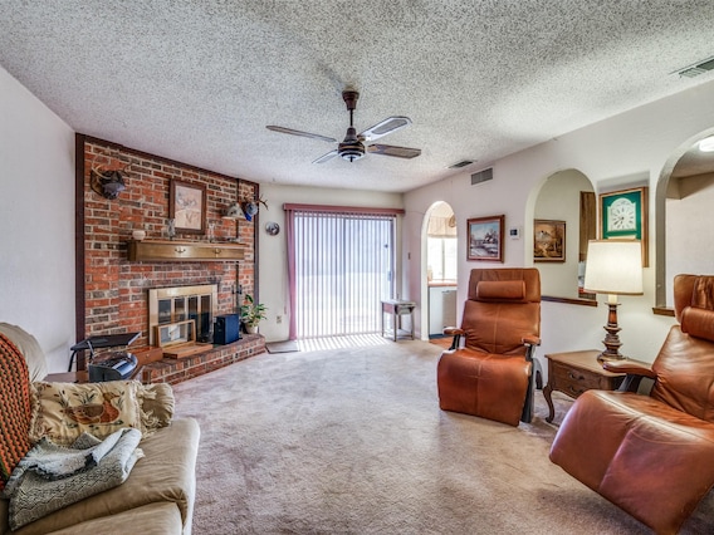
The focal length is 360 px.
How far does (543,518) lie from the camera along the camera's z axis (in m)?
1.81

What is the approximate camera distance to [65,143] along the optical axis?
3123mm

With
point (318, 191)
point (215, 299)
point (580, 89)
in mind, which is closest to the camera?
point (580, 89)

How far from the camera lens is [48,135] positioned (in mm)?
2789

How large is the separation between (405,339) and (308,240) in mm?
2197

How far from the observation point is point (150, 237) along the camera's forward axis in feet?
13.0

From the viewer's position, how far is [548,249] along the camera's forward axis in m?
4.26

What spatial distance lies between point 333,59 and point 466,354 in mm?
2434

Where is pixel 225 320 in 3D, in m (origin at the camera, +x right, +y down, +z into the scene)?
(-1.65, 0.67, 4.55)

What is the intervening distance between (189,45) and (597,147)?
10.4 ft

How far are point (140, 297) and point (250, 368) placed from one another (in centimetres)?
145

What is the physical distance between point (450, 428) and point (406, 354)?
2.17 meters

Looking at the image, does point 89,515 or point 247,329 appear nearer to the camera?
point 89,515

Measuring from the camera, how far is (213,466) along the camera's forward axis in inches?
88.0

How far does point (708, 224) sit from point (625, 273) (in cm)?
271

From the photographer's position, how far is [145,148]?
12.4 feet

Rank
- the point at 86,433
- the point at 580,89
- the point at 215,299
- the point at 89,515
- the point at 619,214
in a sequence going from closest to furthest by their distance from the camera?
the point at 89,515 → the point at 86,433 → the point at 580,89 → the point at 619,214 → the point at 215,299

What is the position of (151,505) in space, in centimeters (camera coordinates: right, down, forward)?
(-70, 81, 123)

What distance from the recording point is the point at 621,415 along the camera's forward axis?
1.86 m

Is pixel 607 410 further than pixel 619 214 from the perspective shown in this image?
No

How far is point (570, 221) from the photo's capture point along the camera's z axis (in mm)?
4330

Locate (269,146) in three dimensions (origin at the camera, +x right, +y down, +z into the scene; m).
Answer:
(-0.90, -1.24, 3.72)
